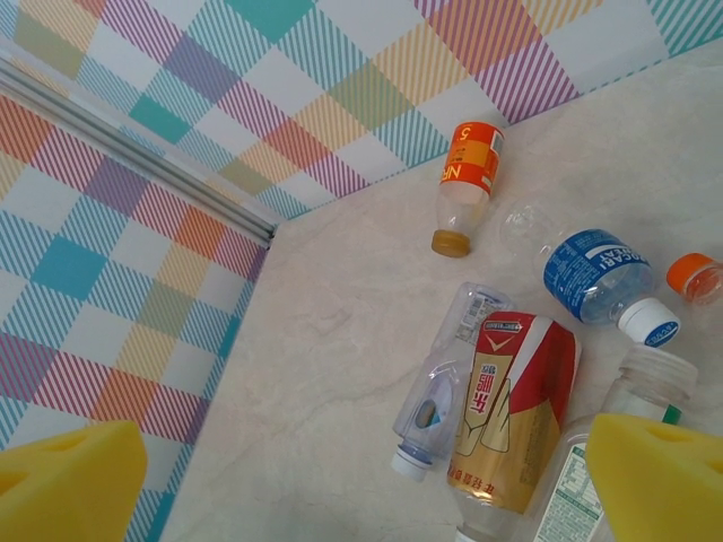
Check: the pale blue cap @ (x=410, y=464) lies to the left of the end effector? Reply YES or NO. NO
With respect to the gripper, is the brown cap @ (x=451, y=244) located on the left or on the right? right
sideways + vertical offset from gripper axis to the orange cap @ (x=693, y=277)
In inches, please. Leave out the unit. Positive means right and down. (8.8, 2.4)
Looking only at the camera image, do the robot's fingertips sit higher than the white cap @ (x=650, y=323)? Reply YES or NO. NO
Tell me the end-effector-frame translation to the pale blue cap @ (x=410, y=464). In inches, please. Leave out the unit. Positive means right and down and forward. (1.7, 9.6, 7.9)
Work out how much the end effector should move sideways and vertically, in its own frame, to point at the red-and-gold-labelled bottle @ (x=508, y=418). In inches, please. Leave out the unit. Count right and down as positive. (4.1, 6.1)
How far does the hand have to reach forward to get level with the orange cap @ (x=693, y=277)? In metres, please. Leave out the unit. 0.197
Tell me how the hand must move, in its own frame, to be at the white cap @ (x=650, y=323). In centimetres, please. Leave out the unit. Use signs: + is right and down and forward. (19.1, 8.6, 17.9)
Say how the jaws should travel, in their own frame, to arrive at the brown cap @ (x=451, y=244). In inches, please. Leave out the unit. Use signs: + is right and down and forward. (3.9, 4.4, 14.8)
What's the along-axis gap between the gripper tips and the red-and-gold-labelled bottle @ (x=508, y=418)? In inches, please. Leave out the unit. 6.5
